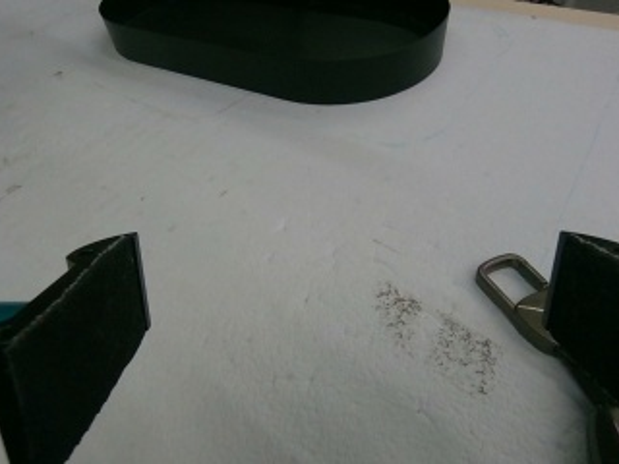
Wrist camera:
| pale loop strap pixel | Not in frame. |
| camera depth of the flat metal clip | 16.7 cm. |
